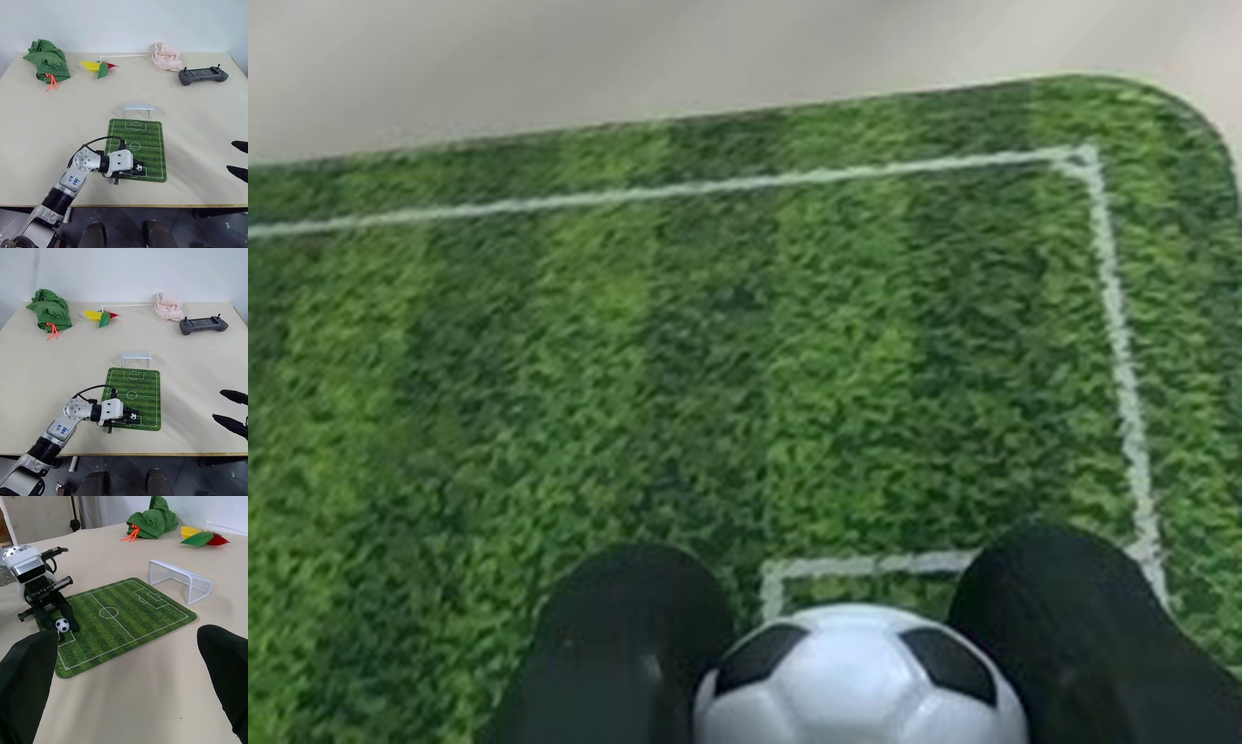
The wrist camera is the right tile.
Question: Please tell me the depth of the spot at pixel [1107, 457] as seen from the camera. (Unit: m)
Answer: 0.119

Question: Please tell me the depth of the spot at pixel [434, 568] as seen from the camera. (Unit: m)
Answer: 0.123

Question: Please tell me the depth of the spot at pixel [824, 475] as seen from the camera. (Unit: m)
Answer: 0.123

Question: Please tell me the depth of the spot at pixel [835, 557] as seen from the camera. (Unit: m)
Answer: 0.117

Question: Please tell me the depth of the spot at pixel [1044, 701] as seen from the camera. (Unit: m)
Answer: 0.079

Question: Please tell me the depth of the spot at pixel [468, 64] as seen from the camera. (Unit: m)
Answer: 0.181

